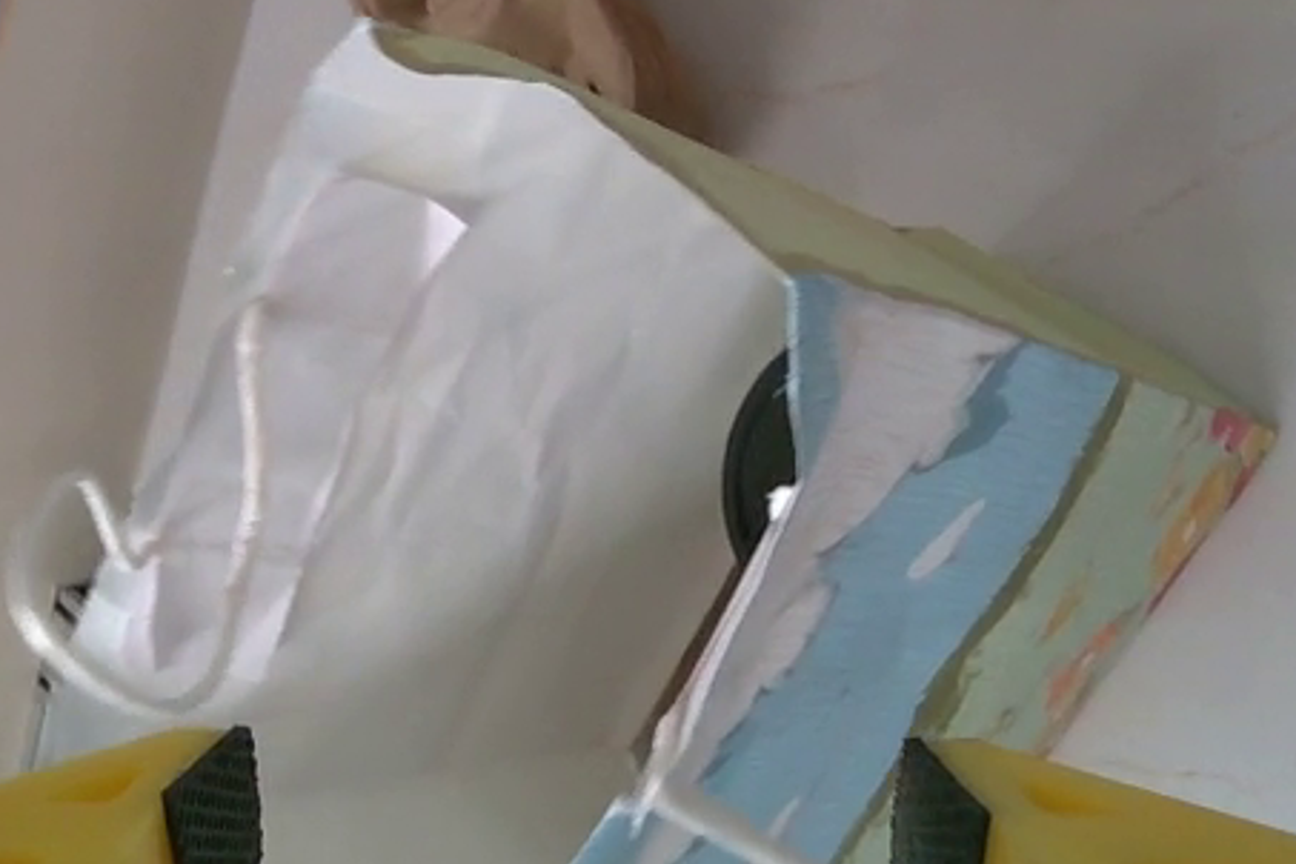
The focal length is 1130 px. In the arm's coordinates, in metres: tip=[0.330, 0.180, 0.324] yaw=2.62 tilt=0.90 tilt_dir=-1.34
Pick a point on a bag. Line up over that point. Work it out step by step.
Bag: pixel (424, 553)
Where the gripper would land: (1270, 620)
Gap right in the picture ≈ -0.172 m
Gap up in the picture ≈ 0.018 m
Picture right, in the arm's axes = (cos(yaw), sin(yaw)) = (cos(2.62), sin(2.62)) = (-0.867, 0.498)
Picture up, in the arm's axes = (-sin(yaw), cos(yaw)) = (-0.498, -0.867)
Move = gap right × picture right + gap up × picture up = -0.172 × (-0.867, 0.498) + 0.018 × (-0.498, -0.867) = (0.140, -0.101) m
Goal = tip + move = (0.330, 0.180) + (0.140, -0.101) = (0.470, 0.079) m
Distance to move = √(0.140² + (-0.101)²) = 0.173 m
Lined up to begin with (within 0.02 m)? 0.173 ≥ 0.02, so no
